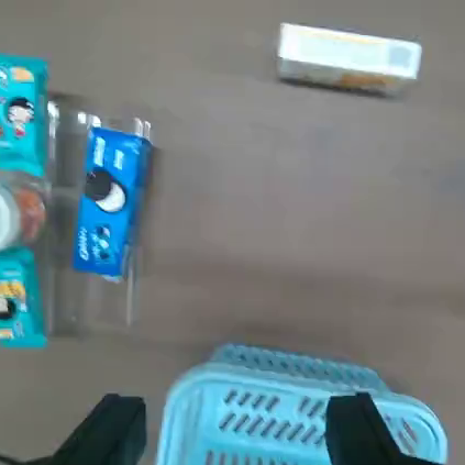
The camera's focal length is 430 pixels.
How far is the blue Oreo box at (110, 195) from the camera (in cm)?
52.3
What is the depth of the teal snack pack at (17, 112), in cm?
45.3
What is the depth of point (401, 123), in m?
0.580
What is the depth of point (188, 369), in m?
0.644
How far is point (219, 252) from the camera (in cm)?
61.2
